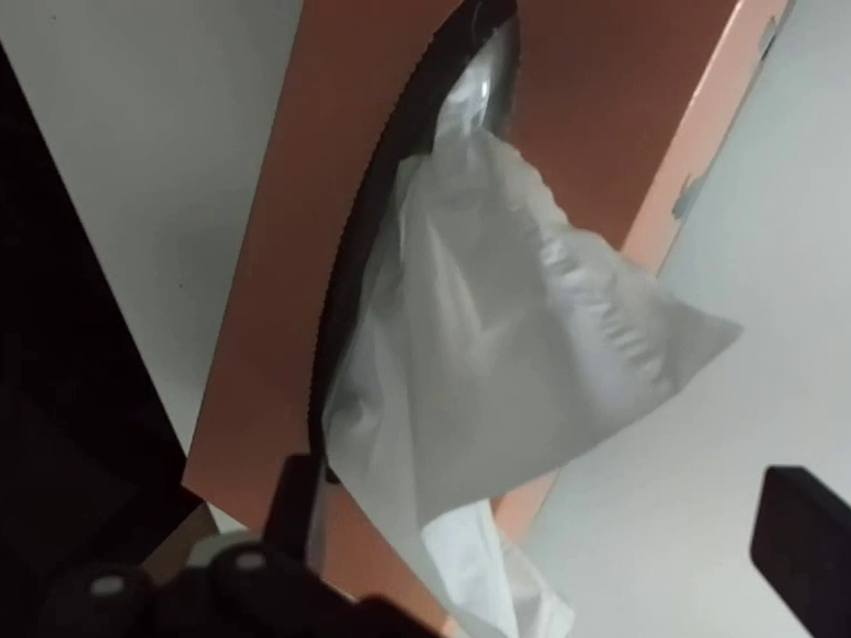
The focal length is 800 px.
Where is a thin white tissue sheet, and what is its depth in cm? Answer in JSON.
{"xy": [523, 346], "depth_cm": 17.9}
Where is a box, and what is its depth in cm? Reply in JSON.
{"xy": [639, 67], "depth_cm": 19.7}
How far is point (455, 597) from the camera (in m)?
0.192
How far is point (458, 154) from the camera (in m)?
0.193
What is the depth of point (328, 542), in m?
0.281
